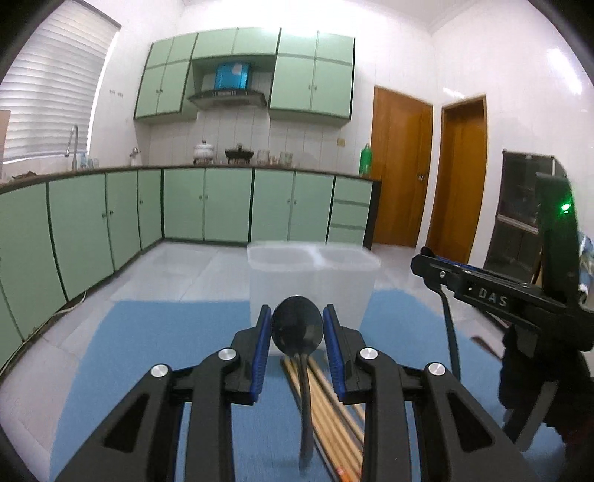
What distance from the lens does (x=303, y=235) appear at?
7.044ft

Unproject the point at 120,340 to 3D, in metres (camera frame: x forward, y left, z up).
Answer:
(0.215, 0.231, -0.116)

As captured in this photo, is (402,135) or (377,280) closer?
(377,280)

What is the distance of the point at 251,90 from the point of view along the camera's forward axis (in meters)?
1.720

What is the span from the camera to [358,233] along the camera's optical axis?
2159 mm

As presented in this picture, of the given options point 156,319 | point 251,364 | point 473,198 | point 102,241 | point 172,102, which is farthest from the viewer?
point 473,198

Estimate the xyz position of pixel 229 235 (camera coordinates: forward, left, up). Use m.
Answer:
(2.111, 0.642, 0.159)

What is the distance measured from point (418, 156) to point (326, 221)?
160.9cm

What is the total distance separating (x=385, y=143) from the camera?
236.7 cm

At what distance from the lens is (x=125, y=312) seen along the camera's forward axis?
0.273 meters

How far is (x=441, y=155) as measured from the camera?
228.9 cm

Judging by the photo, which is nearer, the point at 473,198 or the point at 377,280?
the point at 377,280

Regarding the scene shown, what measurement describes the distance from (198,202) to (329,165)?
1474mm

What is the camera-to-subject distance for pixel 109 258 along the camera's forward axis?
1.178 meters

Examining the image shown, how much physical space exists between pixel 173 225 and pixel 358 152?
217.9cm

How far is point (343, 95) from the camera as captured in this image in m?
1.782

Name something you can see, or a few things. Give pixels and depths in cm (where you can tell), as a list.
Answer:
- dark metal spoon (297,328): 12.0 cm
- blue mat (156,341): 23.4 cm
- clear two-compartment container (314,276)

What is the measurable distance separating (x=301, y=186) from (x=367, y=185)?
0.621m
